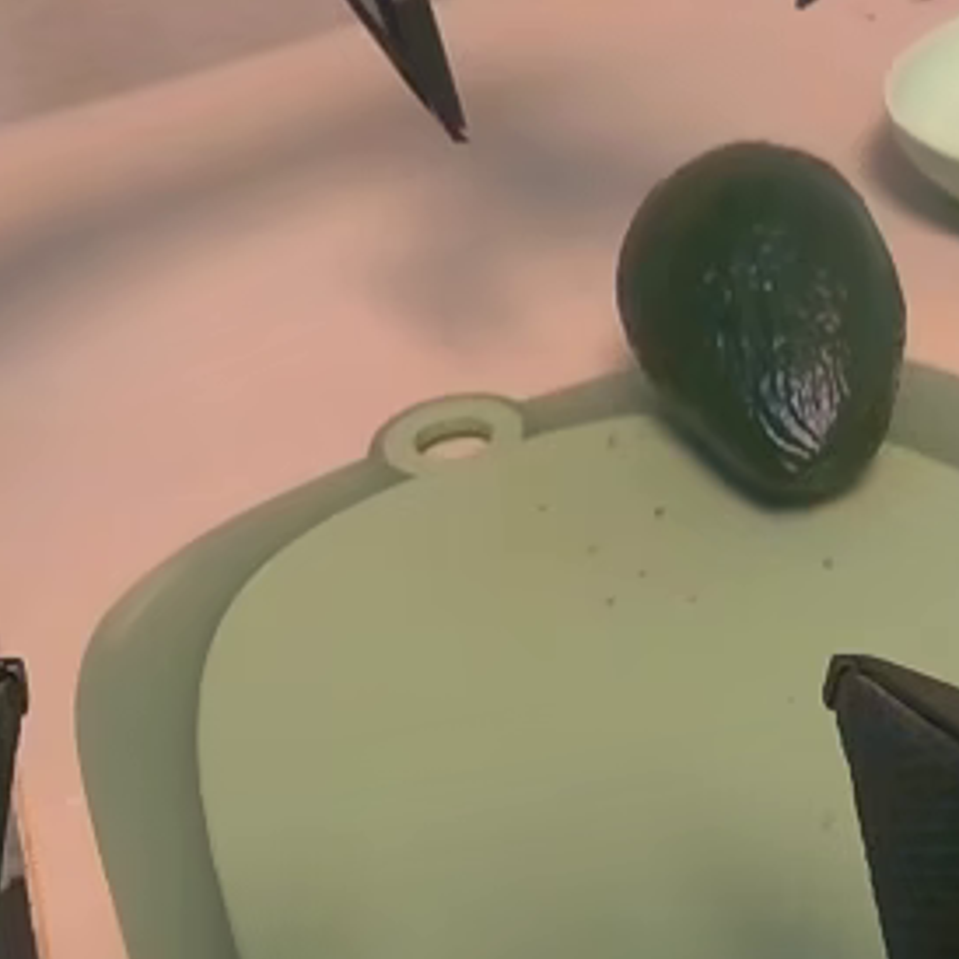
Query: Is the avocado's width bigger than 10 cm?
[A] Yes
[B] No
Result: B
